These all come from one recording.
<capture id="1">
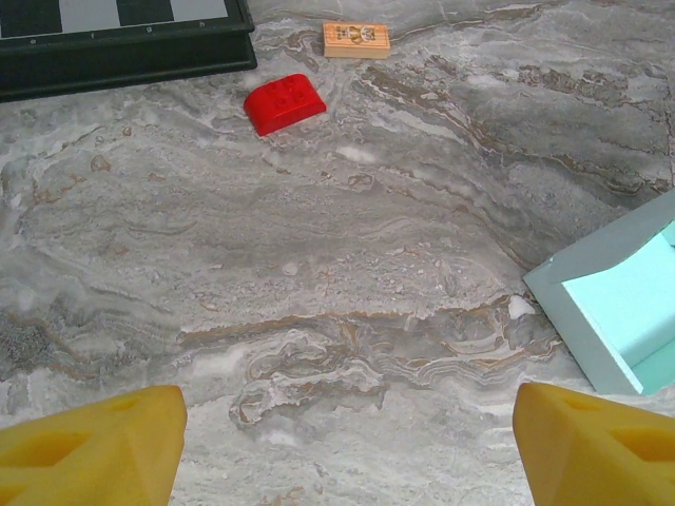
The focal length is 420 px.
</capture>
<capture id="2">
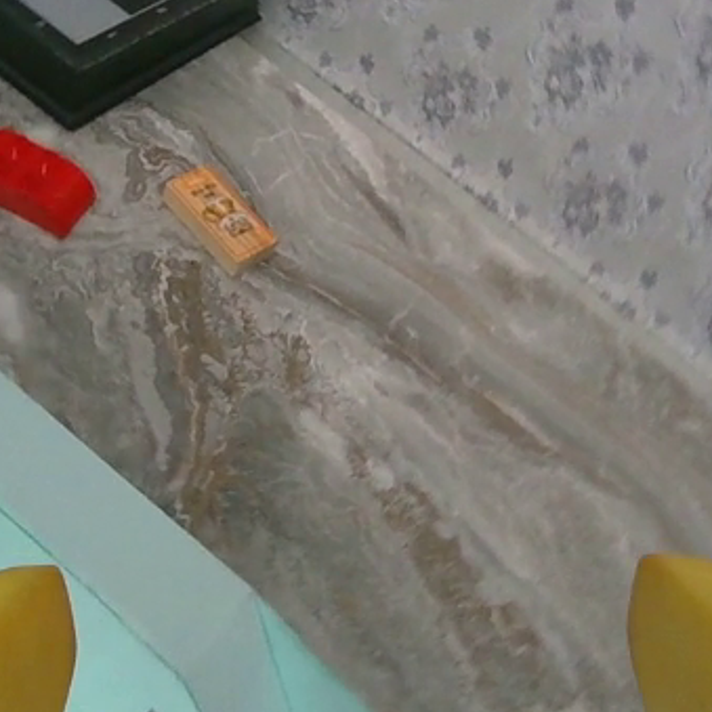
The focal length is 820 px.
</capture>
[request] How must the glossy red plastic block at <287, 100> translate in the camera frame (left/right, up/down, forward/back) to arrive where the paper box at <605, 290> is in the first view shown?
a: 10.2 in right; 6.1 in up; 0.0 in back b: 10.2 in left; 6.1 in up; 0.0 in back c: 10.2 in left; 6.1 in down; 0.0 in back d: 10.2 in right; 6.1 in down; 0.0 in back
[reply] d: 10.2 in right; 6.1 in down; 0.0 in back
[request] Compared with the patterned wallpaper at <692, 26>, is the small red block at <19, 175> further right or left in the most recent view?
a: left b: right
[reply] a: left
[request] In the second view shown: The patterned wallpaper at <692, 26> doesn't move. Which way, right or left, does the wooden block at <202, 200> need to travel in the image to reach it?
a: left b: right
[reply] b: right
